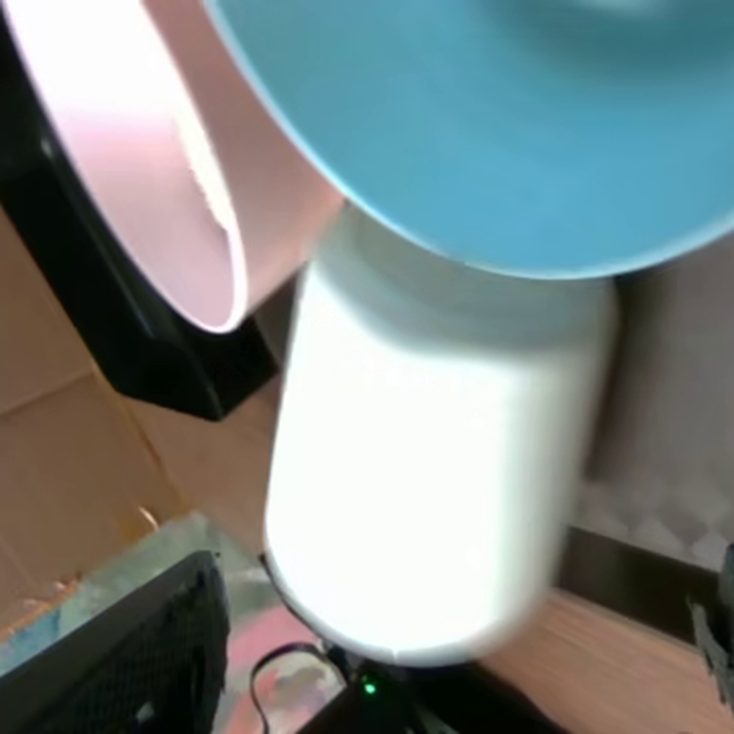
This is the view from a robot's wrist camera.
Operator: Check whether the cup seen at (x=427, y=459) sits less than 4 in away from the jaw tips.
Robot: Yes.
